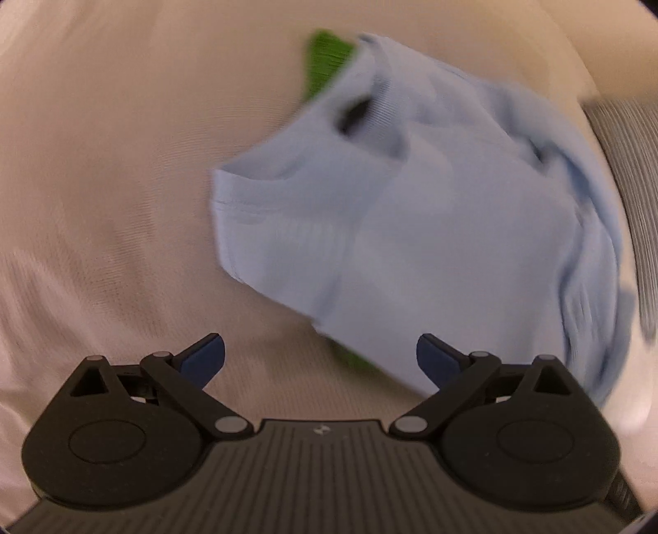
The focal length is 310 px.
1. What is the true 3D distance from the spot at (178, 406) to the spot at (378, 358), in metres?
about 0.147 m
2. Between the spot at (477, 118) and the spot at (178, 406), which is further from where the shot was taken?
the spot at (477, 118)
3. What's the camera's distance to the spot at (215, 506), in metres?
about 0.037 m
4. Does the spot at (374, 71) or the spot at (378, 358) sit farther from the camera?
the spot at (374, 71)
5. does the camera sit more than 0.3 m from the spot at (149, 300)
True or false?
false
